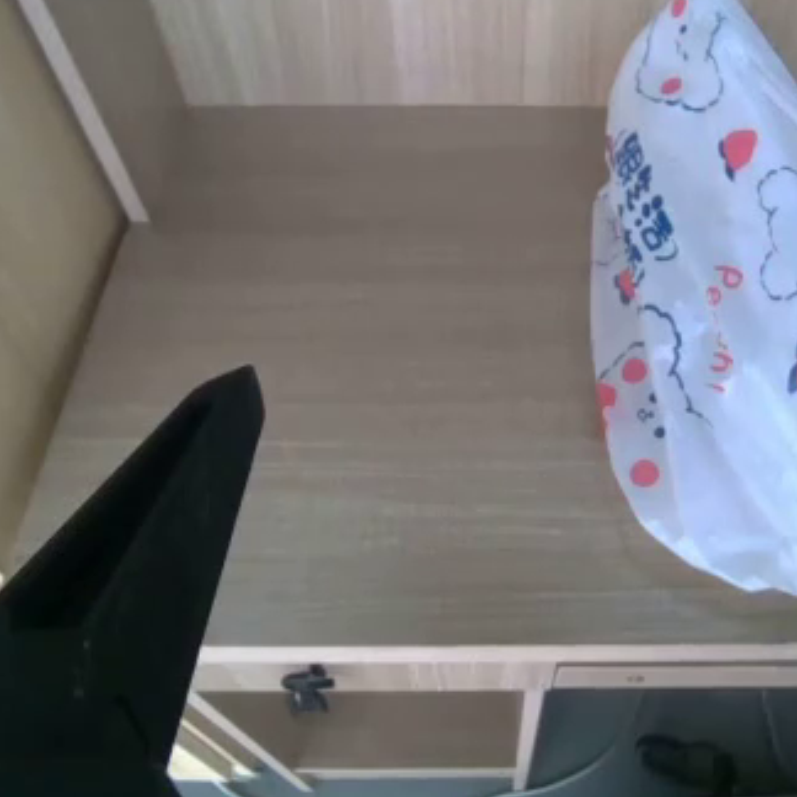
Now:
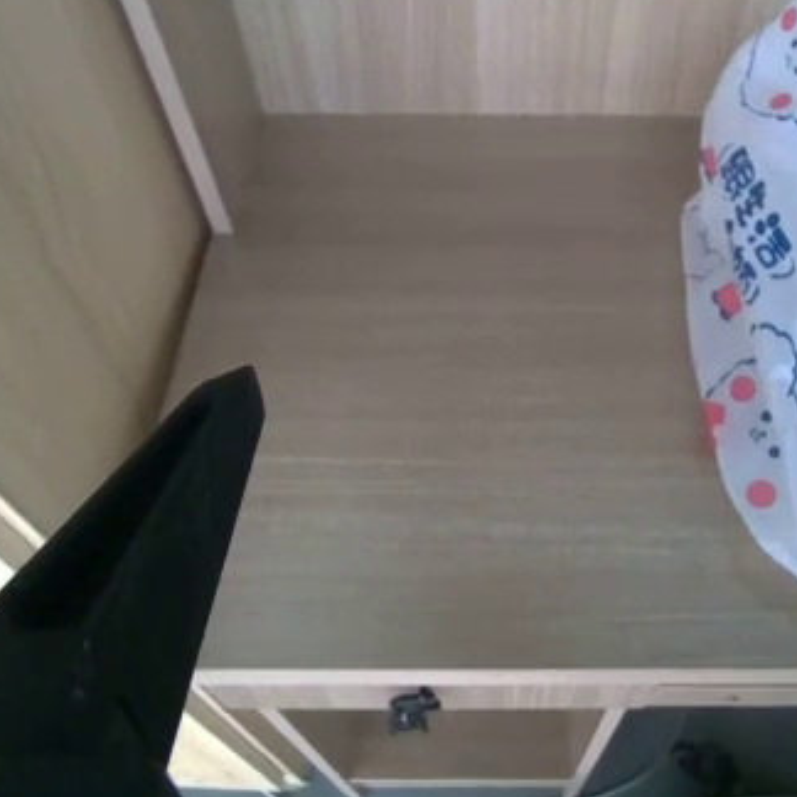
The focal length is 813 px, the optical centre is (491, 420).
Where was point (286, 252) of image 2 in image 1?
[201, 241]
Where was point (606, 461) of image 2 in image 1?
[502, 443]
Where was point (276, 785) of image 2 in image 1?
[224, 776]
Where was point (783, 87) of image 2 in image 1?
[673, 72]
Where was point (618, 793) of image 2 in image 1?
[572, 783]
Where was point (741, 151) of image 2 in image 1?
[633, 136]
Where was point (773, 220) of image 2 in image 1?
[657, 202]
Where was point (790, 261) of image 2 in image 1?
[673, 244]
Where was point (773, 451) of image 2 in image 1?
[659, 431]
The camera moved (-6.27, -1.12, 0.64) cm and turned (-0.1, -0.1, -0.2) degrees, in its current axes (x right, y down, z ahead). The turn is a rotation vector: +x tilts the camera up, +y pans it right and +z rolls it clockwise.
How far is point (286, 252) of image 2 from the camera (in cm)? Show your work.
In image 1: (201, 241)
Lens distortion: small
Corrected for the turn = (201, 241) rotated by (0.1, 0.1, 0.2) degrees = (203, 239)
Shift in x = 203 - 286 = -83 px
Pixels from centre = 203 - 491 = -288 px
Depth = (focal length * move right - pixels from centre * move ahead) / shift = (813 * (-6.27) - (-288) * 0.64) / (-83) = (-5097.51 - (-184.32)) / (-83) = -4913.19 / (-83) = 59.2 cm
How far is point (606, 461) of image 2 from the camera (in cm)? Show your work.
In image 1: (502, 443)
Lens distortion: small
Corrected for the turn = (502, 443) rotated by (0.1, 0.1, 0.2) degrees = (503, 442)
Shift in x = 503 - 606 = -103 px
Pixels from centre = 503 - 491 = 12 px
Depth = (focal length * move right - pixels from centre * move ahead) / shift = (813 * (-6.27) - 12 * 0.64) / (-103) = (-5097.51 - 7.68) / (-103) = -5105.19 / (-103) = 49.6 cm
